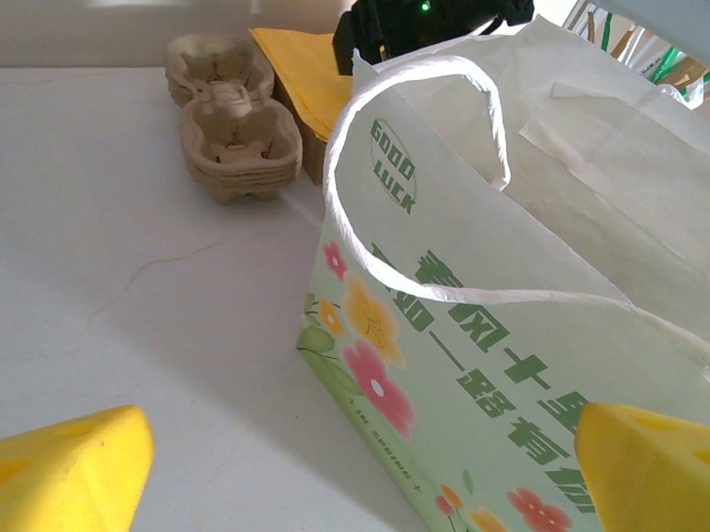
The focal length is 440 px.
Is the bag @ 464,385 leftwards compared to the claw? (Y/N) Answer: N
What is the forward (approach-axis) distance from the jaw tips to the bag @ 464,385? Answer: 0.075 m along the approach axis.
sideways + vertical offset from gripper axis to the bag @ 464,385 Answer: The gripper should go 0.044 m right and 0.053 m down.
